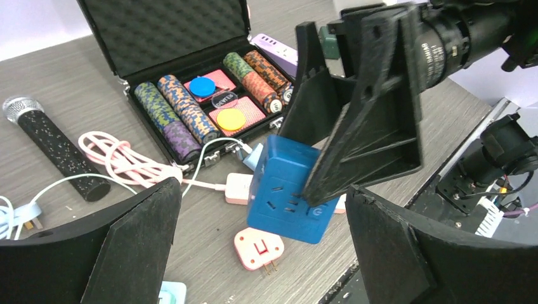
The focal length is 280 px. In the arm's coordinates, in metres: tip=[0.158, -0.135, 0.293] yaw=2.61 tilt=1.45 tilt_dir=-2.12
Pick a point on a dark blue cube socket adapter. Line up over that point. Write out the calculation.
Dark blue cube socket adapter: at (281, 215)
Where the gripper would land: (252, 224)
Gap right in the image ≈ 0.019 m
Gap up in the image ≈ 0.004 m
Image right, in the arm's axes = (cos(yaw), sin(yaw)) = (cos(2.61), sin(2.61)) = (-0.862, 0.507)
Image up, in the arm's axes = (-sin(yaw), cos(yaw)) = (-0.507, -0.862)
Move = gap right * image right + gap up * image up = 0.019 * (-0.862, 0.507) + 0.004 * (-0.507, -0.862) = (-0.018, 0.006) m
Goal = tip + move = (0.158, -0.135) + (-0.018, 0.006) = (0.140, -0.129) m
Length of the move = sqrt((-0.018)^2 + 0.006^2) = 0.019 m
Lined up before moving (within 0.02 m)? 0.019 < 0.02, so yes
